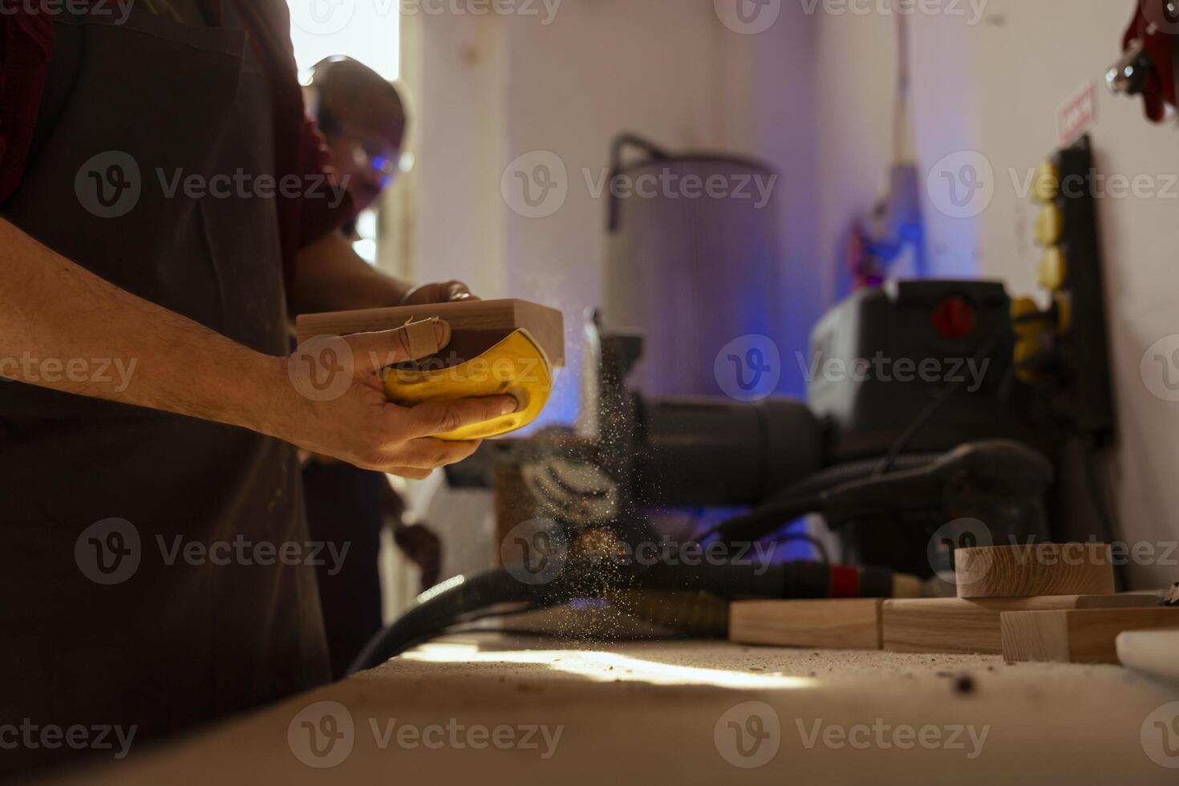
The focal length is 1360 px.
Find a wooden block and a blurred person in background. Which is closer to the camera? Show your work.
Wooden block: at (978, 619), depth: about 111.5 cm
Blurred person in background: at (331, 481), depth: about 194.5 cm
Comparison: 111.5 < 194.5
Answer: wooden block
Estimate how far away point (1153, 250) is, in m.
1.57
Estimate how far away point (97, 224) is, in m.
1.13
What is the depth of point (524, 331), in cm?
109.8
